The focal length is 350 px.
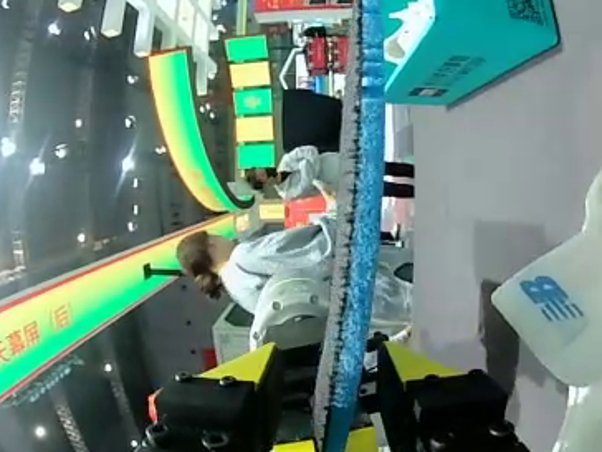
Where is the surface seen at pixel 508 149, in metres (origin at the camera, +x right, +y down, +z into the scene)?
(0.260, -0.096, 0.380)

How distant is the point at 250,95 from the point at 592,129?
7.607 metres

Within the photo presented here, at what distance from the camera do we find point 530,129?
1.069ft

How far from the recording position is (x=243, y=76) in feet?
23.413

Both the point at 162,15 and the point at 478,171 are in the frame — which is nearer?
the point at 478,171

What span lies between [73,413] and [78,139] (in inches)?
189.59

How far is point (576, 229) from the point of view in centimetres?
25.3

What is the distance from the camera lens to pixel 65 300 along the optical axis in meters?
4.883

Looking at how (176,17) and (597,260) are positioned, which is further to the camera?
(176,17)

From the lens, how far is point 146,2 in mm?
5845

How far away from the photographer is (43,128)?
170.21 inches

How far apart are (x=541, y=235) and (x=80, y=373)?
689.2 centimetres

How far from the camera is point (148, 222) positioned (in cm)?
733.3

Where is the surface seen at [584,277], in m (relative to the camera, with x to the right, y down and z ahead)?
(0.109, 0.021, 0.102)

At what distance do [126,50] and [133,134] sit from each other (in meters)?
1.794

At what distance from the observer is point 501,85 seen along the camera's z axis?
0.378 metres

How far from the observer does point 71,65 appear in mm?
4630

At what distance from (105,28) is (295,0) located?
3899 mm

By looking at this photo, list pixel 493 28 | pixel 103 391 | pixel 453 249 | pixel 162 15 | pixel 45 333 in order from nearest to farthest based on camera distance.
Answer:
pixel 493 28, pixel 453 249, pixel 45 333, pixel 103 391, pixel 162 15

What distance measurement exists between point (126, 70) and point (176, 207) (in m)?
3.369

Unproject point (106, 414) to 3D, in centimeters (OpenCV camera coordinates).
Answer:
(-395.2, 373.8, 548.2)

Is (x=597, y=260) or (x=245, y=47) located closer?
(x=597, y=260)

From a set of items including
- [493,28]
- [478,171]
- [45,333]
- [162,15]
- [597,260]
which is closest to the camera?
[597,260]
